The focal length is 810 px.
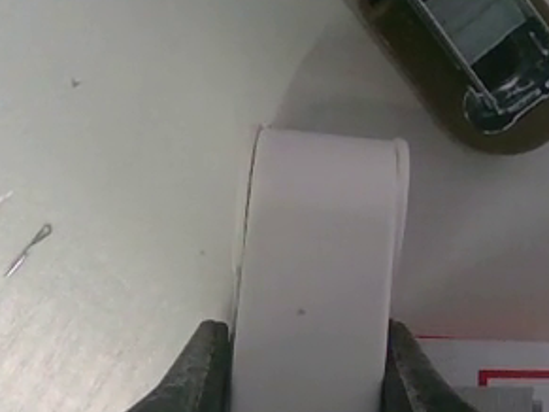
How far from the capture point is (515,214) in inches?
5.96

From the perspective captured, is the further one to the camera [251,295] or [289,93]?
[289,93]

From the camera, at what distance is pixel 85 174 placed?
15.5 cm

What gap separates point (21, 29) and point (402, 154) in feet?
0.251

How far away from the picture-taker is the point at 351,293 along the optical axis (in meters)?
0.117

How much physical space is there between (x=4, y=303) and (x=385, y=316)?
0.260 feet

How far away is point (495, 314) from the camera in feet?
0.502

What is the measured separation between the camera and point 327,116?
0.152 metres

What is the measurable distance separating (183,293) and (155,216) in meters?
0.016

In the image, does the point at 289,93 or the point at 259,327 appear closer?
the point at 259,327

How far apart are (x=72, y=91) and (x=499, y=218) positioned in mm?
83

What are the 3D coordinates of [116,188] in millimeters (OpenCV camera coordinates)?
(-30, -3, 155)

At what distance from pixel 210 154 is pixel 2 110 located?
4.0 cm

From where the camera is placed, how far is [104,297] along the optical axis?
157mm

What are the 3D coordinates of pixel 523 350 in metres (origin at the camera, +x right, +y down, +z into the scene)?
(0.045, 0.026, 0.142)

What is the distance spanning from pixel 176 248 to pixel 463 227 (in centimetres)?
5.5

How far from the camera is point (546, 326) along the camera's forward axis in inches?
6.01

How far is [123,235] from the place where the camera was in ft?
0.511

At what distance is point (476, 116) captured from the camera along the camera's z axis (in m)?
0.141

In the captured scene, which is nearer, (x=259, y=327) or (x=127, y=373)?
(x=259, y=327)

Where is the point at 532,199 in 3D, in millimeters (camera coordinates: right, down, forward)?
(49, -1, 151)
